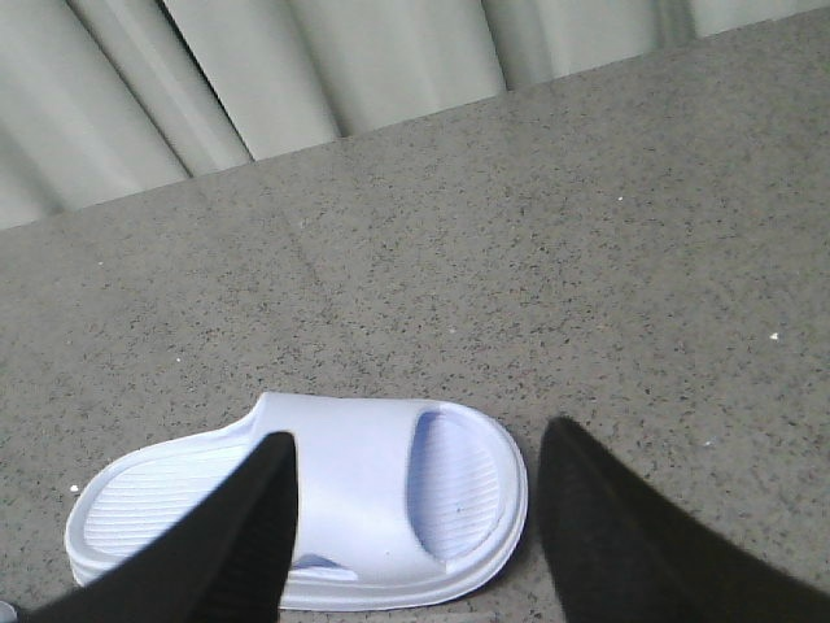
fingertip plane to the slipper at (413, 486): 0.135 m.
fingertip line-up move for the slipper at (413, 486): Left by 0.002 m, down by 0.106 m.
